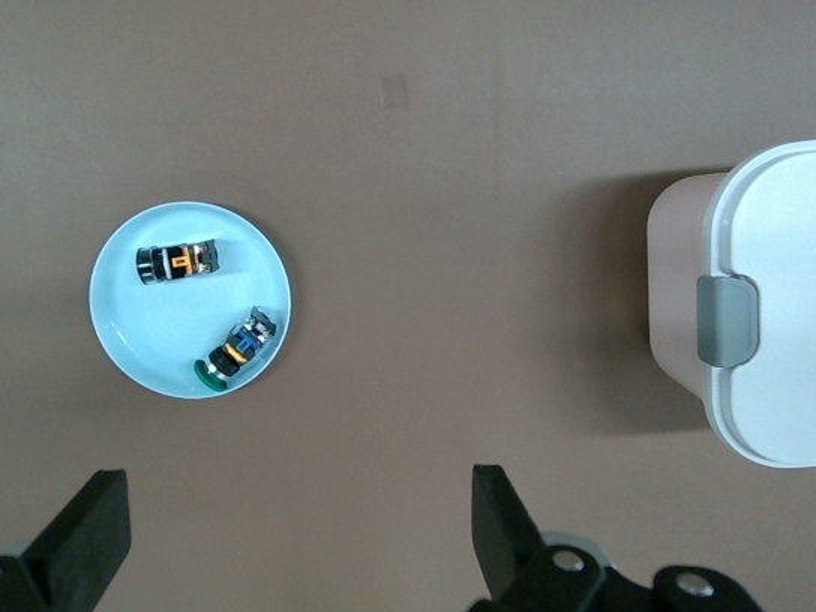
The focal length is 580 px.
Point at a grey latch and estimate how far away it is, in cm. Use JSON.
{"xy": [729, 320], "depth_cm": 40.1}
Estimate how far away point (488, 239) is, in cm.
55.0
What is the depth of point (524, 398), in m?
0.57
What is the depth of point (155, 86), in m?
0.53
